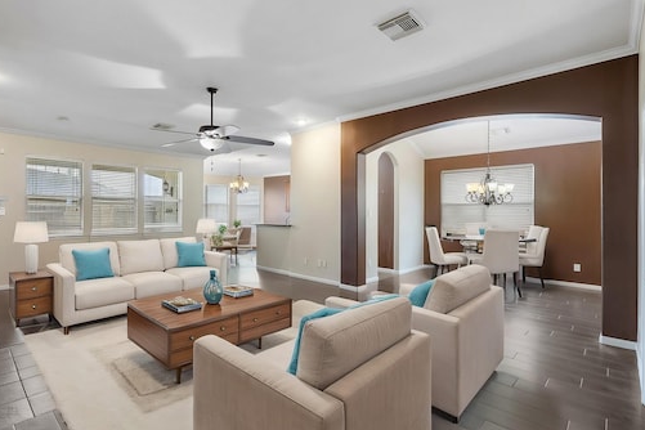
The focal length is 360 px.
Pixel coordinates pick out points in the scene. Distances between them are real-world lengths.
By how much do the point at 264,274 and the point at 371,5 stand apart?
5.19m

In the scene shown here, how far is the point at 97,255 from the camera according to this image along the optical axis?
4004 millimetres

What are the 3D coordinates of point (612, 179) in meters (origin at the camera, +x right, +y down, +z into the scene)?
(2.68, -0.33, 3.62)

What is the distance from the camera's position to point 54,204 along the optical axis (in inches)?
243

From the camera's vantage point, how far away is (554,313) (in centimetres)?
468

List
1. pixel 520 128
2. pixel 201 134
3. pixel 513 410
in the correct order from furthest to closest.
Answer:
1. pixel 520 128
2. pixel 201 134
3. pixel 513 410

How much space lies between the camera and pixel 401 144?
745 centimetres

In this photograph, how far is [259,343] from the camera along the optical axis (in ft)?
10.7

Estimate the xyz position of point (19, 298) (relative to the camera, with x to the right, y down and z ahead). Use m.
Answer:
(-3.11, 0.85, 3.46)

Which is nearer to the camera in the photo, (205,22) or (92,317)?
(205,22)

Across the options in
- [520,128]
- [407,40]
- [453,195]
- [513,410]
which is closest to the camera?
[513,410]

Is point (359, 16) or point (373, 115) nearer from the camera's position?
point (359, 16)

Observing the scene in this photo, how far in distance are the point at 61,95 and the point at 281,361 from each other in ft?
14.5

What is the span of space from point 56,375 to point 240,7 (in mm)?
3107

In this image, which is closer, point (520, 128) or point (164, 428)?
point (164, 428)

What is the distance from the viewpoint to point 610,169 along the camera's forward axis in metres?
3.62

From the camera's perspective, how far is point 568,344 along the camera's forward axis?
11.9 ft

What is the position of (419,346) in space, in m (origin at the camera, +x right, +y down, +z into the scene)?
(0.46, 0.64, 1.80)

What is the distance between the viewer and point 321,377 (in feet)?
4.51

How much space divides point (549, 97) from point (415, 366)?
3451mm

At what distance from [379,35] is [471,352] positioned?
254cm

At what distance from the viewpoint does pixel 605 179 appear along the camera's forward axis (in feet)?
12.0

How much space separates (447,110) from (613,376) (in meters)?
3.08
